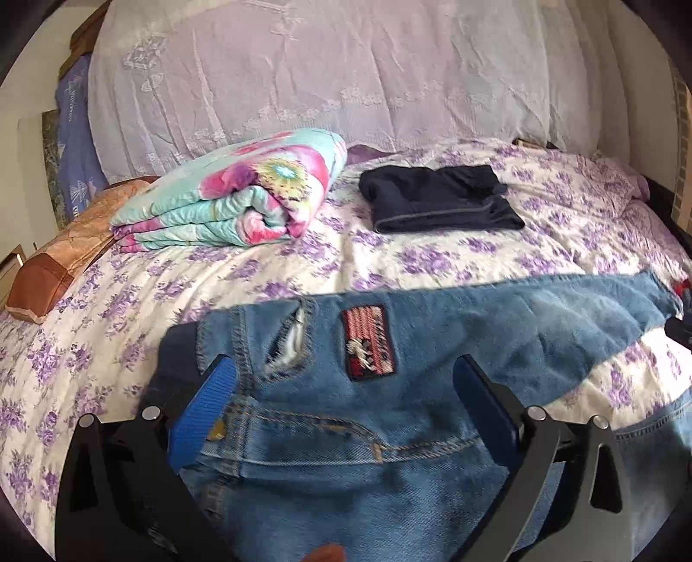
Compute the depth of the folded dark navy garment at column 441, row 199 in camera coordinates. Use mm.
about 409 millimetres

how far is the folded flowered quilt at column 233, row 195 from the folded dark navy garment at column 441, row 199 in real life
Use mm.
about 327 millimetres

Kindly provide the distance between pixel column 376, row 434 and pixel column 456, row 233. Use mm.
about 323 millimetres

Quick one: the folded flowered quilt at column 233, row 195 nearer the lens than pixel column 569, row 317? True or false?
false

How far is pixel column 266, row 227 from where the picture was taken in mm?
about 342 millimetres

Which is closer: pixel column 376, row 434, pixel column 273, row 73?
pixel column 376, row 434

Could you estimate how far pixel column 248, row 190 is from the camera in mm?
about 324 millimetres

Pixel column 456, row 233: less than 200 millimetres from camera? True or false?
false

